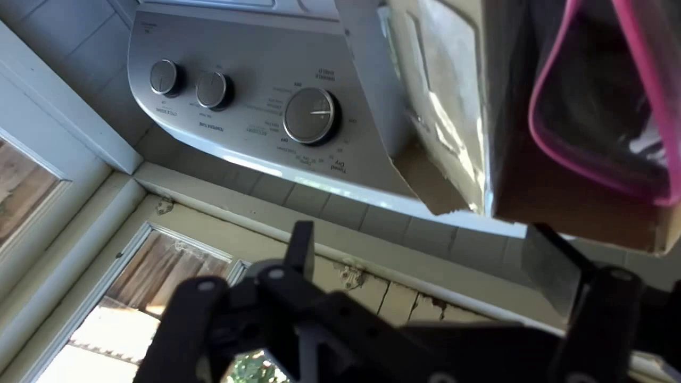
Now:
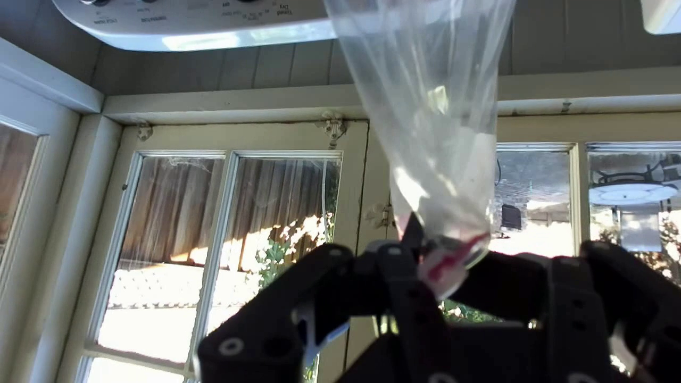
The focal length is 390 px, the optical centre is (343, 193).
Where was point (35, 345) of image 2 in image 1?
out of view
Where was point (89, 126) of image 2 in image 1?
[115, 183]
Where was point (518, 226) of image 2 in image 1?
out of view
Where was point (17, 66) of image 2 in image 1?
[74, 115]
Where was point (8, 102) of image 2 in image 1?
[49, 142]
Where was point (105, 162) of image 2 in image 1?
[113, 223]
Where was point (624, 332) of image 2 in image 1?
on the gripper
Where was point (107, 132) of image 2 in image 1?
[129, 194]
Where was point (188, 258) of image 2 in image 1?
hidden
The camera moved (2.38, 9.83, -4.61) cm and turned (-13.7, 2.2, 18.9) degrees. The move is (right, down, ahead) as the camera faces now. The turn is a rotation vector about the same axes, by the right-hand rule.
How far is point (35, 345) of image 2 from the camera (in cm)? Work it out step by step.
Same point in image 1: out of view, so can't triangulate
Estimated depth ≈ 75.2 cm
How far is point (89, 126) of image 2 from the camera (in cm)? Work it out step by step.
Same point in image 1: (115, 183)
Lens distortion: small
With the camera's turn undone = (115, 183) rotated by (13.7, -2.2, -18.9) degrees = (86, 169)
Disparity in y = 169 - 126 = 43 px
Pixels from centre = 169 - 193 = -24 px
Depth = (focal length * move down - pixels from centre * move ahead) / disparity = (390 * 9.83 - (-24) * (-4.61)) / 43 = (3833.7 - 110.64) / 43 = 3723.06 / 43 = 86.6 cm
